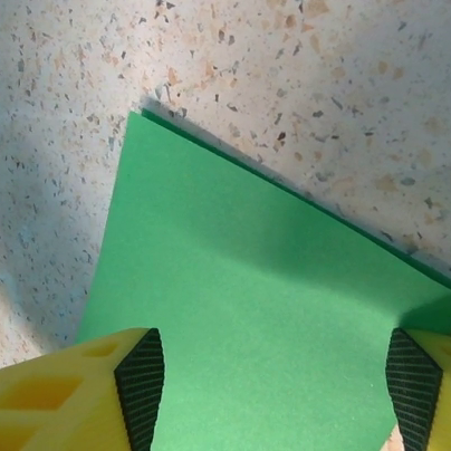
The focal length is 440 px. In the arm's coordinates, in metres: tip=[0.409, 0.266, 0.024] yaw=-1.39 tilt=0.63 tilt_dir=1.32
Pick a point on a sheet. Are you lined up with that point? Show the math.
Sheet: pixel (258, 294)
Spot straight below the gripper: (307, 323)
Error right in the picture ~ -0.014 m
Error up in the picture ~ 0.005 m
Picture right, in the arm's axes = (cos(yaw), sin(yaw)) = (cos(-1.39), sin(-1.39)) = (0.180, -0.984)
Picture up, in the arm's axes = (-sin(yaw), cos(yaw)) = (0.984, 0.180)
Move = error right * picture right + error up * picture up = -0.014 * (0.180, -0.984) + 0.005 * (0.984, 0.180) = (0.002, 0.015) m
Target = tip + move = (0.409, 0.266) + (0.002, 0.015) = (0.411, 0.281) m
Distance to move = sqrt(0.002**2 + 0.015**2) = 0.015 m
Lined up (within 0.02 m)? 0.015 < 0.02, so yes
